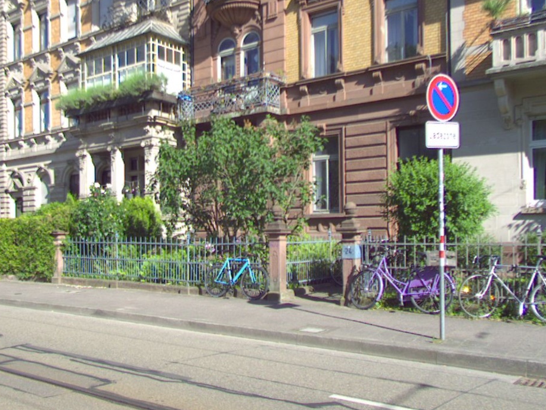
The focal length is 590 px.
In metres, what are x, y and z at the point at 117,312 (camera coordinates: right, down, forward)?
(-2.95, 1.98, 10.95)

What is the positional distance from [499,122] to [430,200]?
18.9 ft

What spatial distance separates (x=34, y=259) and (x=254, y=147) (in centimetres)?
788

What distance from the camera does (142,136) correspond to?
20.1 meters

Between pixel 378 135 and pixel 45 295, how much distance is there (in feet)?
33.1

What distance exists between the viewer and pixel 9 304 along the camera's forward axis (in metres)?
12.9

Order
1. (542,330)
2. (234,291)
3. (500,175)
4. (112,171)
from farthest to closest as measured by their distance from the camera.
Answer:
1. (112,171)
2. (500,175)
3. (234,291)
4. (542,330)

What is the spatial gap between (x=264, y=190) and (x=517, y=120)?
629 centimetres

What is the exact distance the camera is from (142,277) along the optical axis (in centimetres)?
1431

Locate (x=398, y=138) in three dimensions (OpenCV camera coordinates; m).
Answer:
(3.44, -1.80, 17.54)

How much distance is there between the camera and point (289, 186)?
42.4ft

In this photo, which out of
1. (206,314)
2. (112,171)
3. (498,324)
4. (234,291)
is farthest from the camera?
(112,171)

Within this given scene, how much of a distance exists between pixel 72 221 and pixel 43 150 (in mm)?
11501

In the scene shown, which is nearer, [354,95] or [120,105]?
[354,95]

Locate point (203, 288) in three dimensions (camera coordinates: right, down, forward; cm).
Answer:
(-157, 182, 1320)

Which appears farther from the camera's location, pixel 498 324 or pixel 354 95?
pixel 354 95

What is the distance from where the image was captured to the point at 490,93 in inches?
627

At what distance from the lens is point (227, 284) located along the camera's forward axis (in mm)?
12580

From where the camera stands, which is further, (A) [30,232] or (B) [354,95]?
(B) [354,95]

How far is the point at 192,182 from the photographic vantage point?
16189 millimetres

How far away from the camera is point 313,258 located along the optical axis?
45.1 feet

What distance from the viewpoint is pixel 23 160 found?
27.2 metres

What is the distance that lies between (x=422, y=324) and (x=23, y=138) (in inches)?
924
